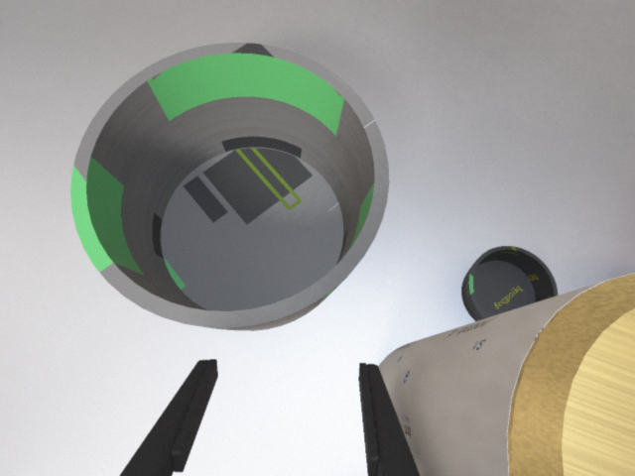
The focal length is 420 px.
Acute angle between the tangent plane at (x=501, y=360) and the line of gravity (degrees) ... 0
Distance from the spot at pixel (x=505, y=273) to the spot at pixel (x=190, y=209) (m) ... 0.148
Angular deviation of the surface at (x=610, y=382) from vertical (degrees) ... 90
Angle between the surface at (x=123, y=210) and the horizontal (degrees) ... 85
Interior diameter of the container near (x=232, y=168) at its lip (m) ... 0.094
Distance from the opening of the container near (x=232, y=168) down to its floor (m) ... 0.058
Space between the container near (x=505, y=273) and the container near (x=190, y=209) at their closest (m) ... 0.049
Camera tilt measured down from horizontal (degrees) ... 72
